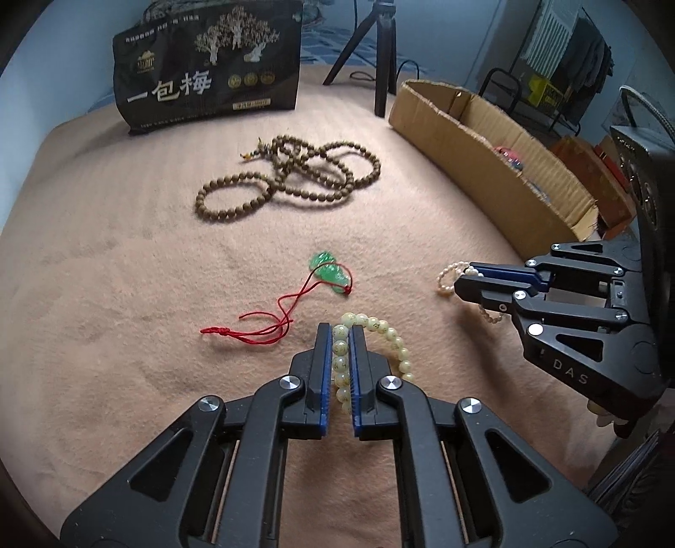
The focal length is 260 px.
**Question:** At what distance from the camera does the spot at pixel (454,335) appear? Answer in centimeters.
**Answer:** 15.6 centimeters

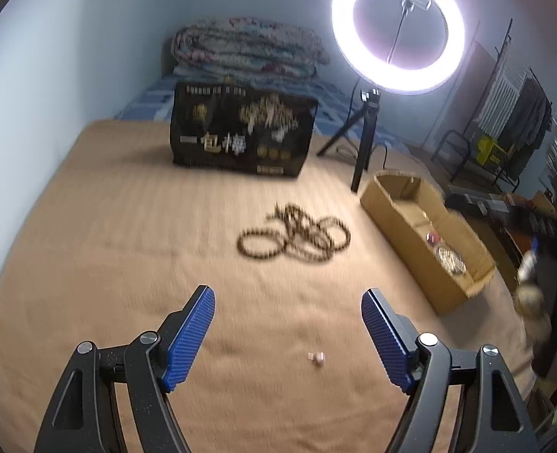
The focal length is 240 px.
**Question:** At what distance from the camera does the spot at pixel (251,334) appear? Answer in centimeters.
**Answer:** 22.3 centimeters

